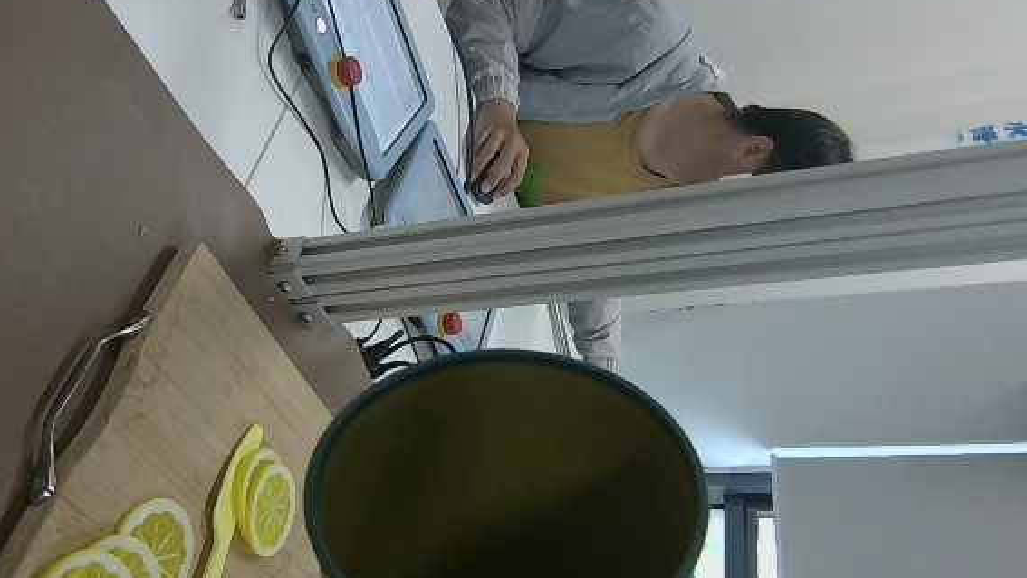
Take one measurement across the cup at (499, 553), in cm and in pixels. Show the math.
True span ≈ 6.7 cm
Opposite edges: (316, 553), (698, 553)
Span in pixels = 698 − 316 = 382 px
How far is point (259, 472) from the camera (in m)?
0.523
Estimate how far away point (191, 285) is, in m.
0.495
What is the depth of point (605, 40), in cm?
135.3
